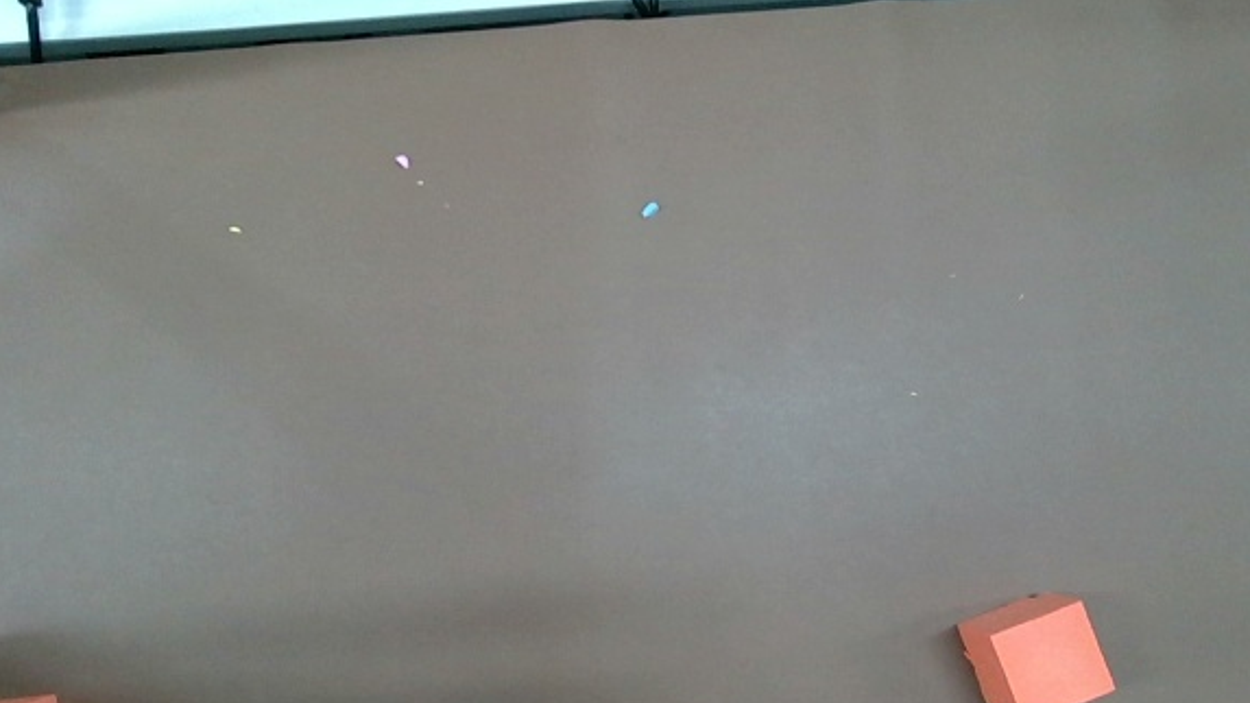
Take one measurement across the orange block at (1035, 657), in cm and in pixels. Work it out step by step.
Physical span ≈ 7.8 cm
Edges: (977, 680), (1093, 635)
Span in the image = √((1093 − 977)² + (680 − 635)²) = 124 px
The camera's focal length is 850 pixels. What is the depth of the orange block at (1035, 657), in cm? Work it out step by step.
Distance from the camera = focal length × physical span ÷ span in the image = 850 × 7.8 ÷ 124 = 53.5 cm
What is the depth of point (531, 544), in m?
0.575
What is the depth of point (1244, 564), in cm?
57.5
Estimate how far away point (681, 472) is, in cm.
57.8
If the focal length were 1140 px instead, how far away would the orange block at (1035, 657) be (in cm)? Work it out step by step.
Distance from the camera = focal length × physical span ÷ span in the image = 1140 × 7.8 ÷ 124 = 71.7 cm
